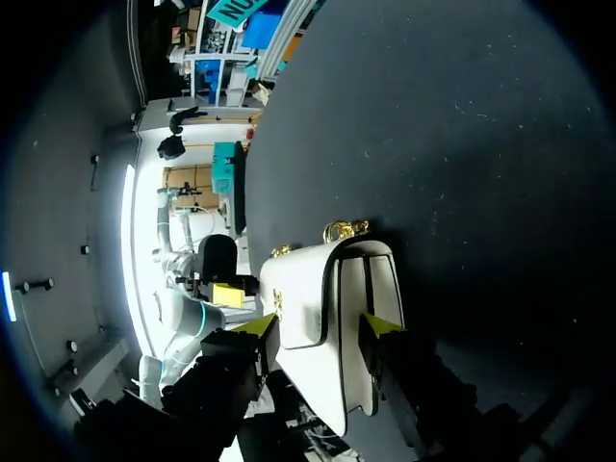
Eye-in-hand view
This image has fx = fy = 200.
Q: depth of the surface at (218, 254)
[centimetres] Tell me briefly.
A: Approximately 31.0 centimetres.
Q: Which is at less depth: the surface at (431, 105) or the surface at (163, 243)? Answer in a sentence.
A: The nearer one is the surface at (431, 105).
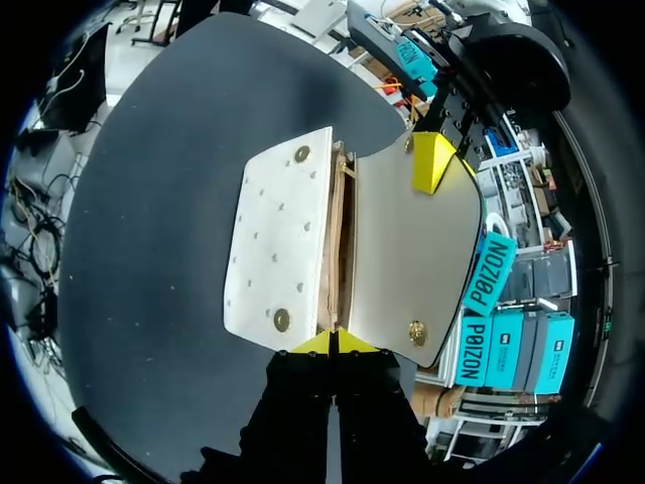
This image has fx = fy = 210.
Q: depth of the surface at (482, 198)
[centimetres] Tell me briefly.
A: Approximately 9.1 centimetres.
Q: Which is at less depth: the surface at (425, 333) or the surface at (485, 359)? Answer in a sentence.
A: The nearer one is the surface at (425, 333).
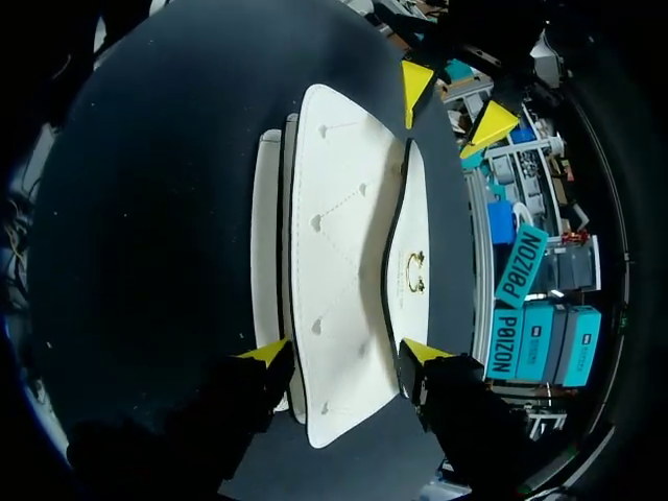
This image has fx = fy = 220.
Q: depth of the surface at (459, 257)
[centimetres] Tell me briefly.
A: Approximately 40.2 centimetres.
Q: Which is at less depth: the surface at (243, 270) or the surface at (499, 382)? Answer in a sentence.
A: The nearer one is the surface at (243, 270).
